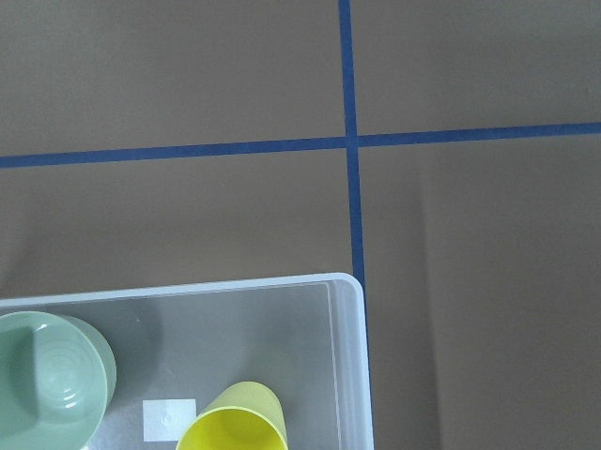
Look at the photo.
pixel of the cup: x=234, y=426
the white label at x=168, y=418–point x=477, y=363 distance: 10 inches
camera range to the bowl: 15 inches
